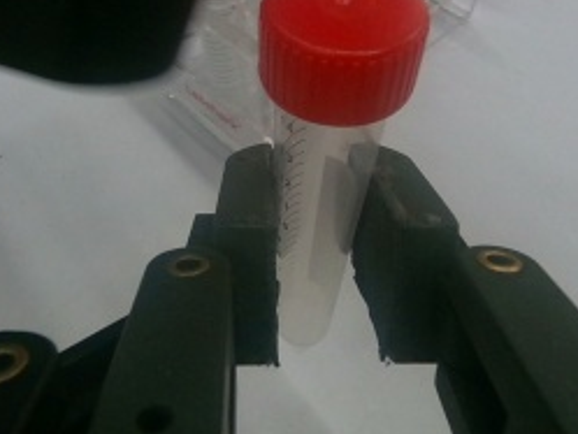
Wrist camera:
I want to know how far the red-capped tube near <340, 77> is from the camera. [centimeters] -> 5.8
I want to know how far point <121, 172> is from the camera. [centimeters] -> 23.1
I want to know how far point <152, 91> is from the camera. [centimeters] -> 25.8
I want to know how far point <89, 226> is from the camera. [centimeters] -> 21.7
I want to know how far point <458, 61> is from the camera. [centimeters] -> 26.2
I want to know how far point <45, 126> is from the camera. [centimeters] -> 24.8
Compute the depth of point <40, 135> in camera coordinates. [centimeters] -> 24.5
